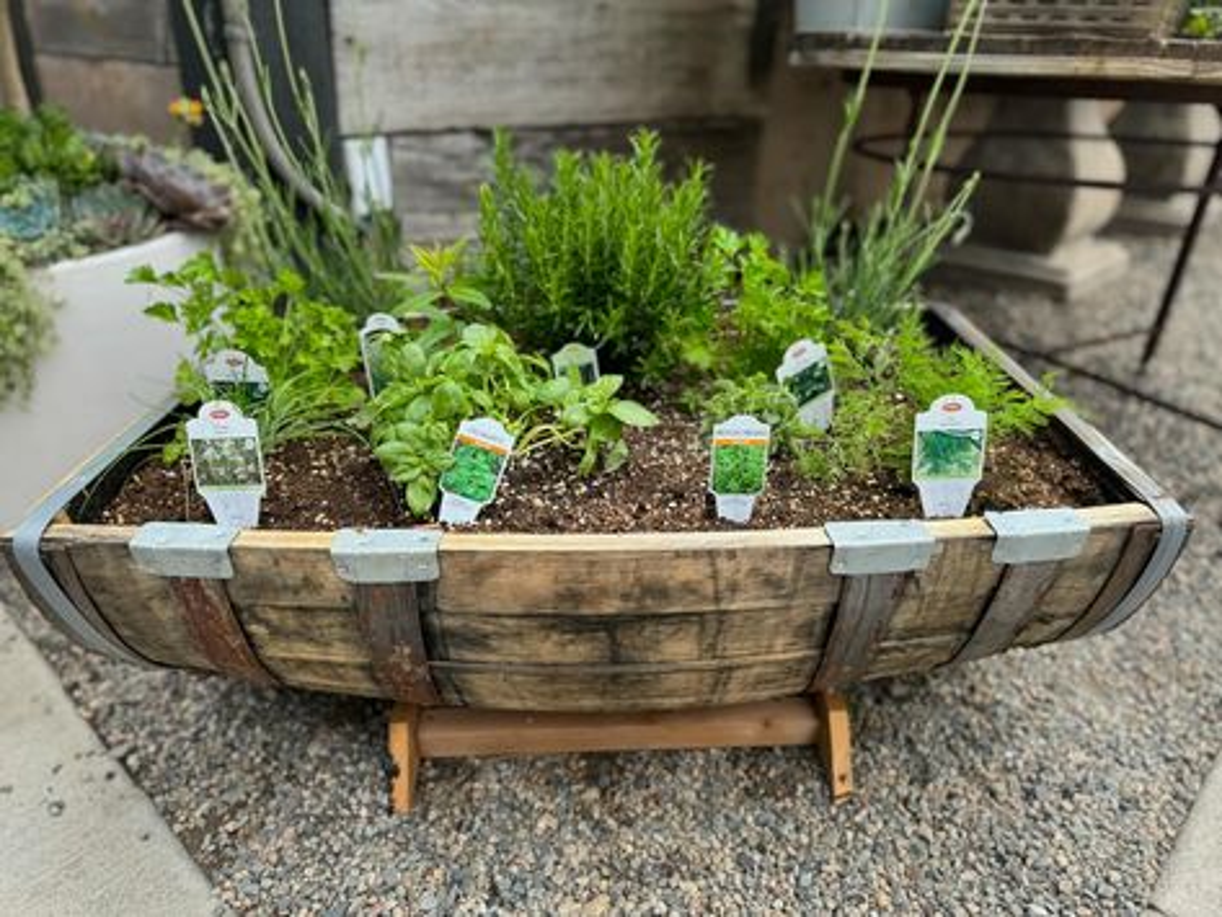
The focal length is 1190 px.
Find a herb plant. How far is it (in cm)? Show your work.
Pixel: (603, 257)
Endpoints: (481, 200), (714, 308)
Span in pixels = √((714 − 481)² + (308 − 200)²) = 257 px
True span ≈ 25.3 cm
Depth = focal length × true span ÷ span in pixels = 1190 × 25.3 ÷ 257 = 117.1 cm
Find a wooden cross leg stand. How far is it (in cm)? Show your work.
Pixel: (618, 734)
Endpoints: (391, 740), (846, 729)
Span in pixels = √((846 − 391)² + (740 − 729)²) = 455 px
True span ≈ 43.8 cm
Depth = focal length × true span ÷ span in pixels = 1190 × 43.8 ÷ 455 = 114.6 cm
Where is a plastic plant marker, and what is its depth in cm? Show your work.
Pixel: (228, 463)
Endpoints: (213, 401), (241, 528)
Span in pixels = √((241 − 213)² + (528 − 401)²) = 130 px
True span ≈ 11.1 cm
Depth = focal length × true span ÷ span in pixels = 1190 × 11.1 ÷ 130 = 101.6 cm
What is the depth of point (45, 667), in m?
1.288
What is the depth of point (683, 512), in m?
1.062
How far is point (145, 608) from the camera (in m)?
0.999
